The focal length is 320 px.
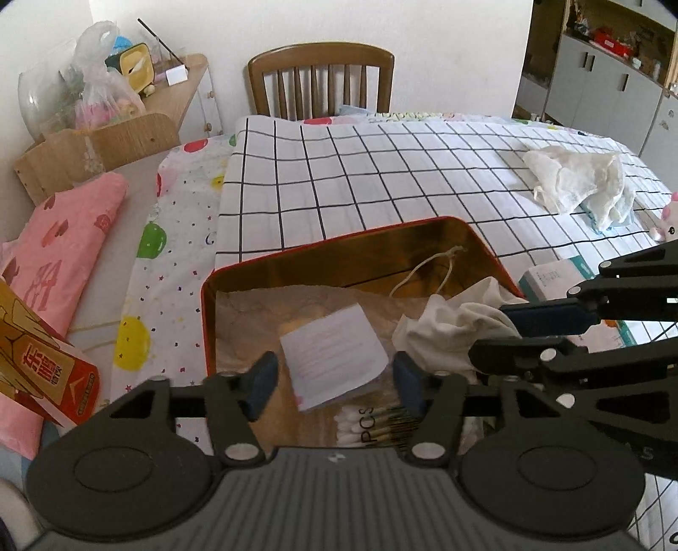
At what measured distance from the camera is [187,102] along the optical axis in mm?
508

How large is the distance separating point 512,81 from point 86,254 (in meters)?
1.580

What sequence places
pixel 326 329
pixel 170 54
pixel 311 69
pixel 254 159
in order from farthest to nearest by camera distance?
pixel 311 69 > pixel 170 54 > pixel 254 159 > pixel 326 329

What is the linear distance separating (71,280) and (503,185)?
19.69 inches

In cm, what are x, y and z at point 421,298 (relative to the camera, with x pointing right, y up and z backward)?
(6.4, -1.2, -23.3)

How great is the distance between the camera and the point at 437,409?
7.7 centimetres

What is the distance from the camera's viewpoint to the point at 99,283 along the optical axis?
0.260 m

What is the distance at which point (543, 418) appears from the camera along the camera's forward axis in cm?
6.2

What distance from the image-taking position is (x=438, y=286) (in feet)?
0.786

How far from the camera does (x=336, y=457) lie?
0.185 feet

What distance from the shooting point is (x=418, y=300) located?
22.8 centimetres

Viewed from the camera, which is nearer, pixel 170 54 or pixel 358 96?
pixel 170 54

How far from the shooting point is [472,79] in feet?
3.360

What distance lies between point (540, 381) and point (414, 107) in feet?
4.140

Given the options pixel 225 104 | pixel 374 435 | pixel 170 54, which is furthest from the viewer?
pixel 225 104

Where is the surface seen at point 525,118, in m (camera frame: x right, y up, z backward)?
(1.685, 1.464, -2.172)

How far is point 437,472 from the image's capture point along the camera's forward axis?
0.164 ft

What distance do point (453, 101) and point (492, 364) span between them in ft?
4.322

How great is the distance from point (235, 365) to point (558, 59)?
2977 mm

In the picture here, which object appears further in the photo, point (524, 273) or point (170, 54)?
point (170, 54)

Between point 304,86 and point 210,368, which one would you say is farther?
point 304,86

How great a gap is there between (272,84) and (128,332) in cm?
95.3

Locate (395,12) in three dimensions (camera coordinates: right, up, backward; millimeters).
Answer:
(204, 921, -773)
